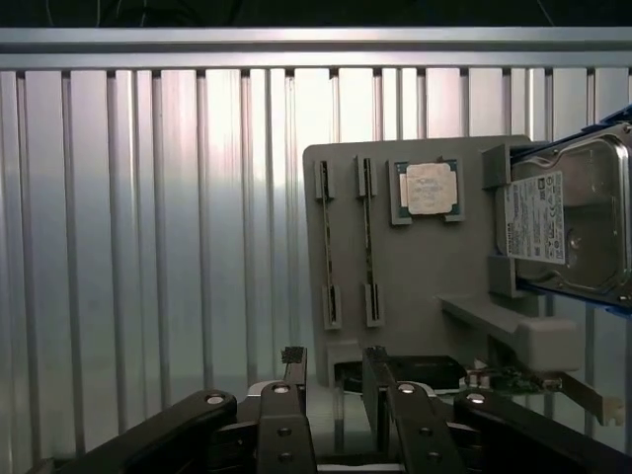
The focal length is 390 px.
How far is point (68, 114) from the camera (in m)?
0.351
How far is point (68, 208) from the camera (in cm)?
34.8
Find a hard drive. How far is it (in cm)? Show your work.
Location: (569, 244)
Edge pixels: (563, 142), (563, 292)
Apparent size = 292 - 142 = 150 px
True size: about 10.1 cm
Distance from the camera = focal length * true size / apparent size = 390 * 10.1 / 150 = 26.3 cm
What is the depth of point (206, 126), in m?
0.351
